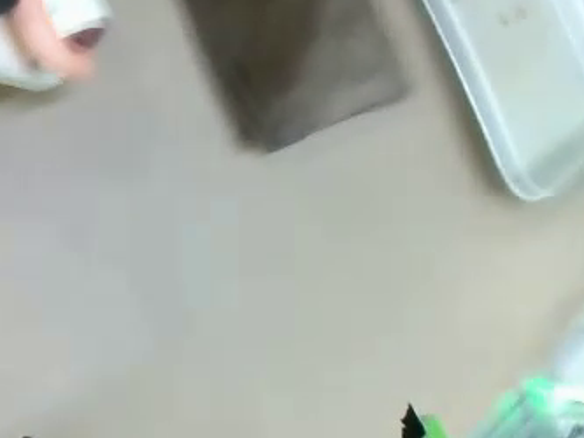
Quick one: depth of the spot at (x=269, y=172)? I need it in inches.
16.0 in

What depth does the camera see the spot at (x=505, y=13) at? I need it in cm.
59.8 cm

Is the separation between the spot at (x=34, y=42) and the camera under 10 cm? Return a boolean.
False

